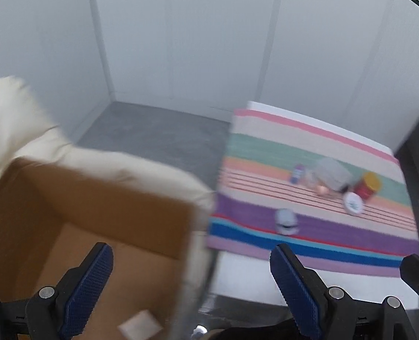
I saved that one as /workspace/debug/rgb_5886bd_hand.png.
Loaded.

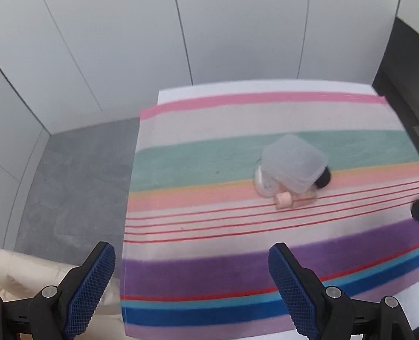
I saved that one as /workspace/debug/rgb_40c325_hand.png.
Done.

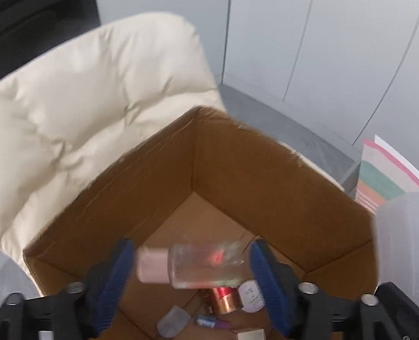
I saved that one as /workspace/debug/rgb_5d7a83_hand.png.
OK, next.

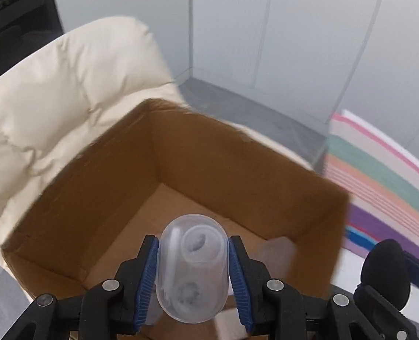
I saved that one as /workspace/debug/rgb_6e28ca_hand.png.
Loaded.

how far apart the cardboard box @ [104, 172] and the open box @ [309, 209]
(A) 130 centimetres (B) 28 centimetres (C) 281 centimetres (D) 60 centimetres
B
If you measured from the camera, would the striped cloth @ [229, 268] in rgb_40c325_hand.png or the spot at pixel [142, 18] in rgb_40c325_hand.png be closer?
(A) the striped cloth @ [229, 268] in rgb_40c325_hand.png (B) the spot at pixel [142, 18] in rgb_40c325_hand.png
A
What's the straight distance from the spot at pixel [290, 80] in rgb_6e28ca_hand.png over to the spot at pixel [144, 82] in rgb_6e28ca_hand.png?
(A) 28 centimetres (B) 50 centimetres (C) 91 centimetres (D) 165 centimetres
C
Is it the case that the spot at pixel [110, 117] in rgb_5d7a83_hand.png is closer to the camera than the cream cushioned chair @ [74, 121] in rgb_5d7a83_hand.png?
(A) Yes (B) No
B
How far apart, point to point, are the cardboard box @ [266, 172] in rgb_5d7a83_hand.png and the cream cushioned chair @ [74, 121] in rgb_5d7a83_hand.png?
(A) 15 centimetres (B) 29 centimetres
B
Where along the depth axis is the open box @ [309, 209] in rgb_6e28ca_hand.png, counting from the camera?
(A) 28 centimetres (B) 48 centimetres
A
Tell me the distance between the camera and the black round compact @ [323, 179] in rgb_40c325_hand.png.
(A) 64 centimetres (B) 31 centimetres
B
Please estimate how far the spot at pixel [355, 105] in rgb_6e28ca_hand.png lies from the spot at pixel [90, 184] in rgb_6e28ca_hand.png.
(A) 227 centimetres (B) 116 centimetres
B
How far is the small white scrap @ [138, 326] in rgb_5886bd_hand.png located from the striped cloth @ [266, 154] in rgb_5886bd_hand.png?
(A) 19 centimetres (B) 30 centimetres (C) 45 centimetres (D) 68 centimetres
C
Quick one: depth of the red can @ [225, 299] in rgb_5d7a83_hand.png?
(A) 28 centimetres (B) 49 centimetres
A
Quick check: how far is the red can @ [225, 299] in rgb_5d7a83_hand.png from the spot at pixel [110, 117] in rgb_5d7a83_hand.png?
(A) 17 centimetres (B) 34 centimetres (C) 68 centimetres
B
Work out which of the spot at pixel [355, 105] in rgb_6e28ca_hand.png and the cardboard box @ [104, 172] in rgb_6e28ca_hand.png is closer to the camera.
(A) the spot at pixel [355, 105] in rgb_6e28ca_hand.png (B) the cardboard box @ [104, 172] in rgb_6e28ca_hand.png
B
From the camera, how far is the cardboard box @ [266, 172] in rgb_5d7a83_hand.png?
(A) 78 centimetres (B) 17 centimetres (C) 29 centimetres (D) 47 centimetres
C
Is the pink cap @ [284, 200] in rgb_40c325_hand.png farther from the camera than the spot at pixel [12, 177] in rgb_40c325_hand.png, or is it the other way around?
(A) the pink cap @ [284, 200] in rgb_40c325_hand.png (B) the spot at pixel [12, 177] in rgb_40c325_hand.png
B
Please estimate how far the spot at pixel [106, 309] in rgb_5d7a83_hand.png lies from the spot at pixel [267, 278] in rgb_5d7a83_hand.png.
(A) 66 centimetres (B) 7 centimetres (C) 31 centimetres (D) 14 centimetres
B
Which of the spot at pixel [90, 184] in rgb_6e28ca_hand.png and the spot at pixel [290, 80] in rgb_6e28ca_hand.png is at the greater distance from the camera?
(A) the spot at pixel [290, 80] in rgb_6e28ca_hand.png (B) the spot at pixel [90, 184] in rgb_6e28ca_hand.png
A
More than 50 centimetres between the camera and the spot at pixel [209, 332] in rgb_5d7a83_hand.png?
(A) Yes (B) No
B
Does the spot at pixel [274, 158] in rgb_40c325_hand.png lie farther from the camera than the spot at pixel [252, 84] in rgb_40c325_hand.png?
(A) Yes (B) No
B
